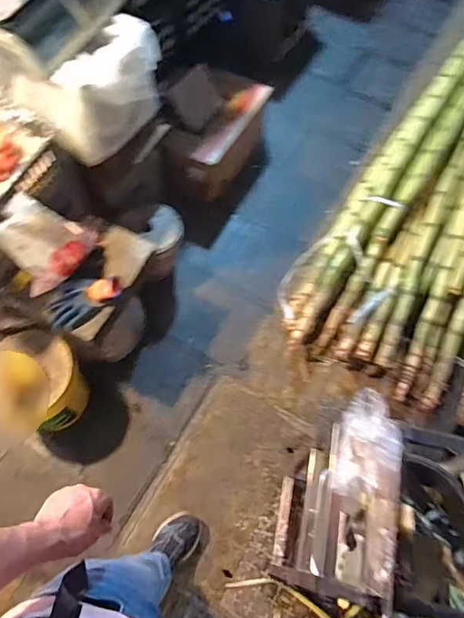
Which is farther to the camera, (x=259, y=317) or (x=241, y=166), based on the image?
(x=241, y=166)

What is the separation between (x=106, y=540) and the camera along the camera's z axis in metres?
1.363

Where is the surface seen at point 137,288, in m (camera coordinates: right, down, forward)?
(-0.285, -0.060, 1.408)

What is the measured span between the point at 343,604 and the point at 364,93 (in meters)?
2.241

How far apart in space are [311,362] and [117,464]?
744mm

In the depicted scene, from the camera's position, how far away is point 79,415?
1486 mm

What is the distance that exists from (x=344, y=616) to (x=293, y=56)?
2248 mm

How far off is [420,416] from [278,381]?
1.601 feet

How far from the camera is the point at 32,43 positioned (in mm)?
1192

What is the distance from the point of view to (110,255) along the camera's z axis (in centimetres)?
138.8

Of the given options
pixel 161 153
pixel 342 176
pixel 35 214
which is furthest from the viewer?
pixel 342 176

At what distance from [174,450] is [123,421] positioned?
0.641ft

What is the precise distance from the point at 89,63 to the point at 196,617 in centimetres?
152.4

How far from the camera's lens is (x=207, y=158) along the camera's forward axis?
170.1 cm

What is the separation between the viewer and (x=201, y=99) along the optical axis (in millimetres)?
1778

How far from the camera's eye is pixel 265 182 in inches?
80.62

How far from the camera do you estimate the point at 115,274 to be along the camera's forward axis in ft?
4.497

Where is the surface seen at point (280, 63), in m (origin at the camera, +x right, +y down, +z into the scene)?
(0.224, -1.151, 2.251)

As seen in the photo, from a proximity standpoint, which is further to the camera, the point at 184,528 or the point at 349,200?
the point at 349,200

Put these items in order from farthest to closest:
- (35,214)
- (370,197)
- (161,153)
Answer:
(370,197) → (161,153) → (35,214)

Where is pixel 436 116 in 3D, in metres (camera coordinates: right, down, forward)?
(0.871, -0.822, 2.084)

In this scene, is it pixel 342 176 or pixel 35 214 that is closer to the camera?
pixel 35 214

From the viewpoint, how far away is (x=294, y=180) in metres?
2.159
